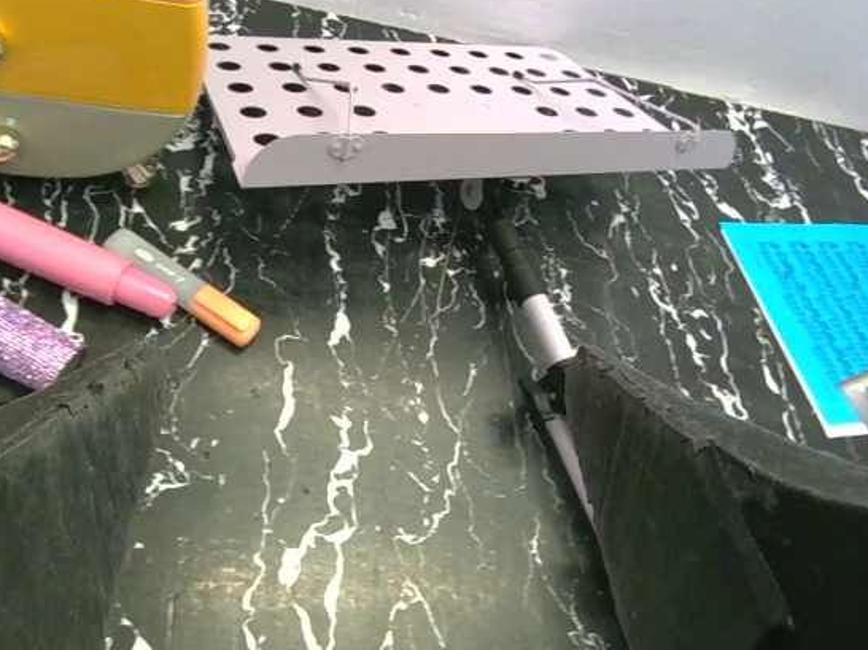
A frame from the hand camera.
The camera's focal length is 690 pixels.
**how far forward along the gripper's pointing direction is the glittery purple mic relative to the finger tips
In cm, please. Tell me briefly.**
About 13.0 cm.

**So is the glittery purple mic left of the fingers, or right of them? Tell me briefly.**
From what I can see, left.

